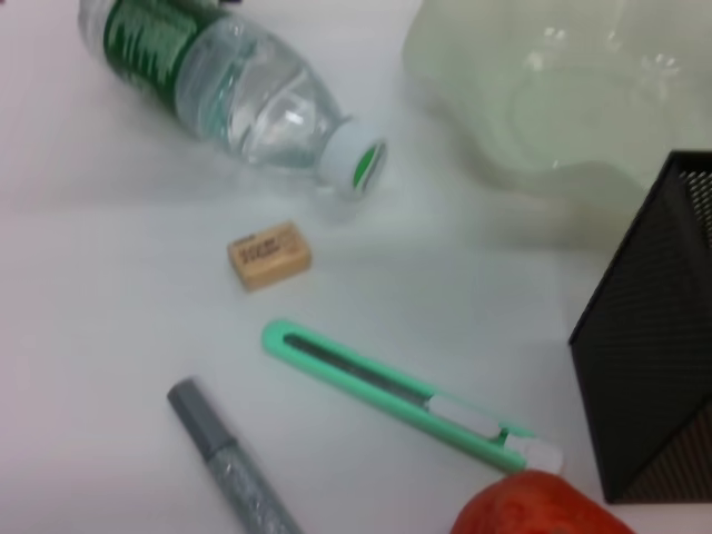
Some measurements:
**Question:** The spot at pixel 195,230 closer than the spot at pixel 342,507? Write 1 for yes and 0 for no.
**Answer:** 0

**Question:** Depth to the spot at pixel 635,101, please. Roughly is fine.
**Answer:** 39 cm

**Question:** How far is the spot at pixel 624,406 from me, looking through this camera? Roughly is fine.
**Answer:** 23 cm

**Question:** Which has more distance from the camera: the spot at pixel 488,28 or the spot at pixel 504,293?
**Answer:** The spot at pixel 488,28

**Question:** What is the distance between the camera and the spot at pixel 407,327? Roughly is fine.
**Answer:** 29 cm

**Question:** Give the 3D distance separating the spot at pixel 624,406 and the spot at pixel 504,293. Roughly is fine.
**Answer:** 8 cm

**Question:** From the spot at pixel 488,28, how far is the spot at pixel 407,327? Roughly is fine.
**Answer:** 20 cm

